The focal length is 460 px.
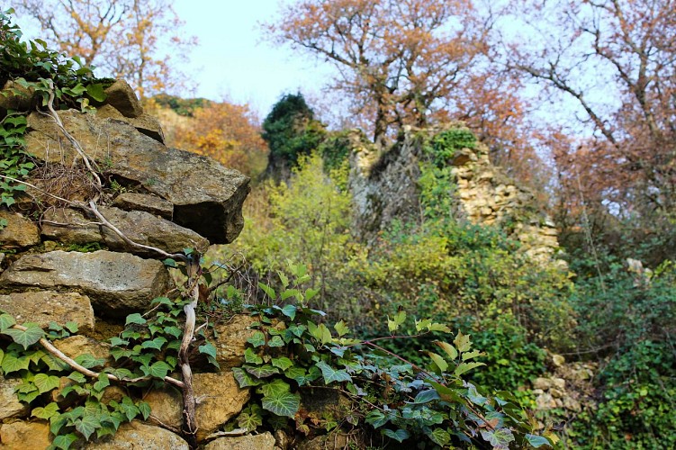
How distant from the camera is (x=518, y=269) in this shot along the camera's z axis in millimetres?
7320

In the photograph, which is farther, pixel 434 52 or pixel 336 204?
pixel 434 52

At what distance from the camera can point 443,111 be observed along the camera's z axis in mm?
17156

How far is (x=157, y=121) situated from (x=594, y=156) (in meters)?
12.2

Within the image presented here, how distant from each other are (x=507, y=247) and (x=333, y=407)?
21.6 feet

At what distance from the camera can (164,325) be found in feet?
6.99

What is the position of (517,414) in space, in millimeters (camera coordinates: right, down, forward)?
(889, 940, 2285)

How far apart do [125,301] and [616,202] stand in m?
13.2

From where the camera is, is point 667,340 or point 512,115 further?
point 512,115

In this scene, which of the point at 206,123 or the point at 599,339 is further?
the point at 206,123

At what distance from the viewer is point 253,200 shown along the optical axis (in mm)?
13758

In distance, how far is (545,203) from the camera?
45.9 ft

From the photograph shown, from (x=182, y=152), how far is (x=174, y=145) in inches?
646

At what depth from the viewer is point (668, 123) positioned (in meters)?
10.4

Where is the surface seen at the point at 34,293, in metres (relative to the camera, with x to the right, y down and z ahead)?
(-1.33, 0.30, 2.01)

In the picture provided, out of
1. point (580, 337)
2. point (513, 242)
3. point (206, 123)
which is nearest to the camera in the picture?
point (580, 337)

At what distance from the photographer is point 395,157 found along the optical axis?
12719 millimetres

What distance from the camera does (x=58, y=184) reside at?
2410 mm

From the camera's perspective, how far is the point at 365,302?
6926 mm

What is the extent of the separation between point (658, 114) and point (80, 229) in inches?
487

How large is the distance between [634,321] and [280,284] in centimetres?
498

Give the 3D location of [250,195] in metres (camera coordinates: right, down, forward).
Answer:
(-2.67, -0.89, 14.06)

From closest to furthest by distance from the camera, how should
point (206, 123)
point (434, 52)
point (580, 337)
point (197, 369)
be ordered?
point (197, 369) → point (580, 337) → point (434, 52) → point (206, 123)
